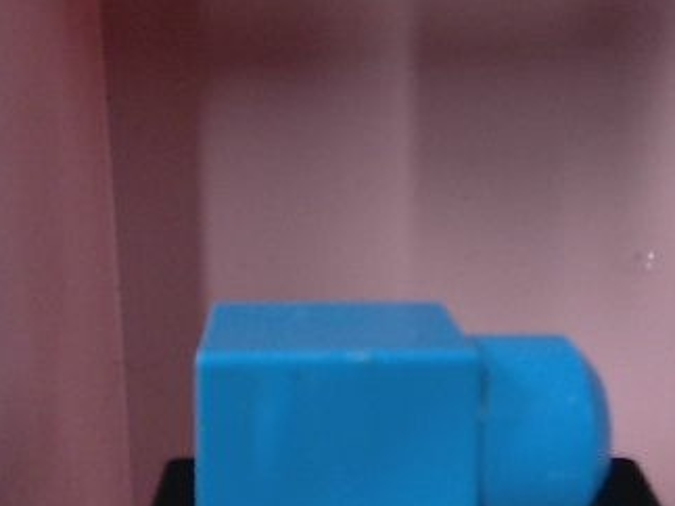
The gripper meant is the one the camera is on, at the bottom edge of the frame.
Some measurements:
Query: Should the TCP slide left or right to align with the blue block @ x=337, y=412? Answer in JSON.
Result: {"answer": "left"}
Query: The blue block @ x=337, y=412 - up or down from the tool axis in the wrist image? Answer in JSON.
Result: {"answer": "up"}
